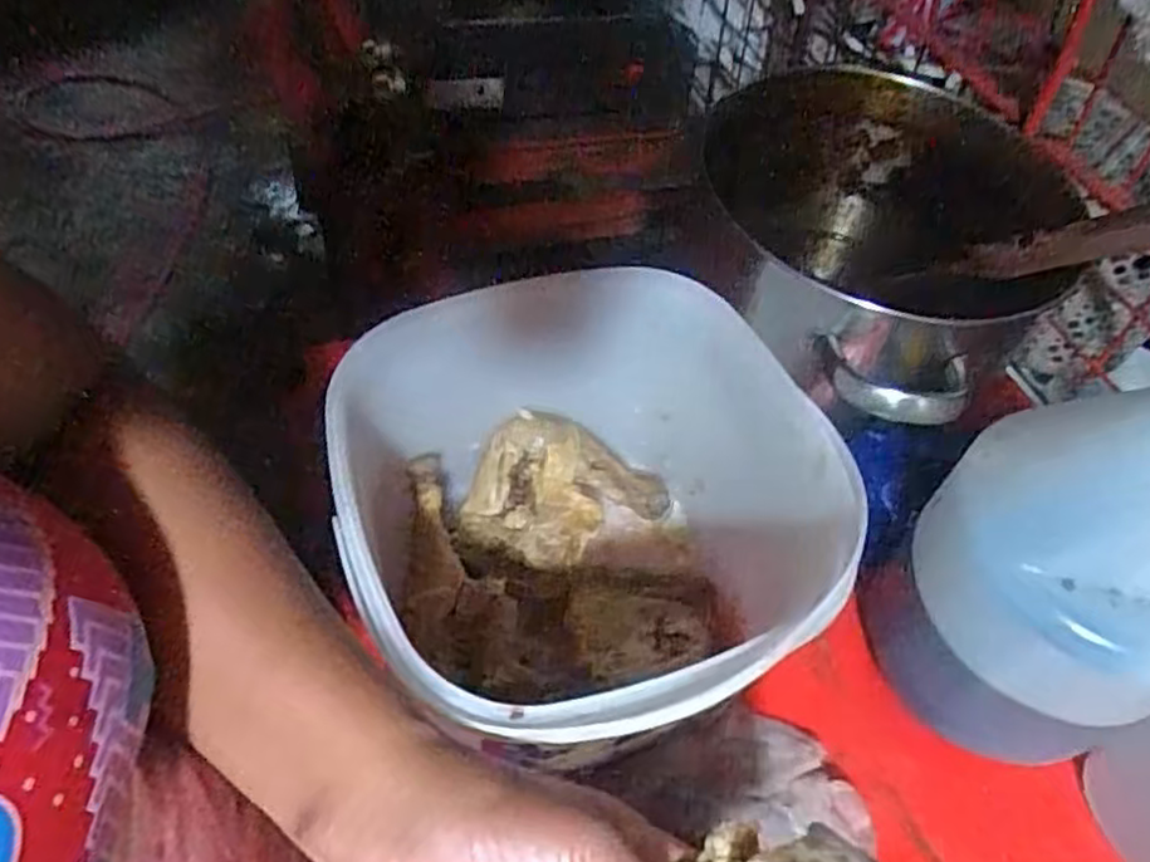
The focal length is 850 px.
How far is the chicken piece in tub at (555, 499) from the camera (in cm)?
50.5
